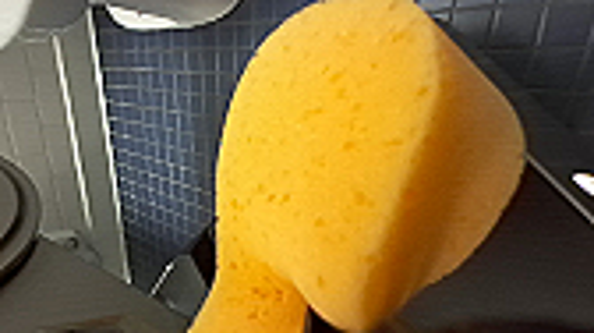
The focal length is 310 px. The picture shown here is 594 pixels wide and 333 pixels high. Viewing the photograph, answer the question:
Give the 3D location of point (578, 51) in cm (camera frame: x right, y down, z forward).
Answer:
(36.0, -14.7, 38.1)

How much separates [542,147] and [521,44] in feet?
0.888

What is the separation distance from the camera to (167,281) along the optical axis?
53.1 centimetres

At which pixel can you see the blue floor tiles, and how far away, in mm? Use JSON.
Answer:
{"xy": [160, 132], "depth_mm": 901}

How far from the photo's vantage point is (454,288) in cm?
24.3

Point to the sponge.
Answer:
[355, 161]

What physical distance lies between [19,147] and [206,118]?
0.580 m

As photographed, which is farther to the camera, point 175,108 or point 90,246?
point 90,246

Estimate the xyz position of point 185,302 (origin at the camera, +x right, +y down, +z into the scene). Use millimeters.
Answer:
(-172, 224, 516)

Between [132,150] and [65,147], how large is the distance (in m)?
0.203

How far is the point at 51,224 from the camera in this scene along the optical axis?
985 millimetres

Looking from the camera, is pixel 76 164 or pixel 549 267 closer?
pixel 549 267

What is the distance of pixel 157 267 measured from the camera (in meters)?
1.103

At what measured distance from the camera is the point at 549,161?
8.24 inches

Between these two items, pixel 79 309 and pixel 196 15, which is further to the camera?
pixel 196 15

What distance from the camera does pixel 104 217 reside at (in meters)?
1.120

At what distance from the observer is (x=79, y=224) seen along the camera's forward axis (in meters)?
1.058

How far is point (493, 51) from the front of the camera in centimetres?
42.7

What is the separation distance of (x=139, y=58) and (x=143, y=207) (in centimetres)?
48.6
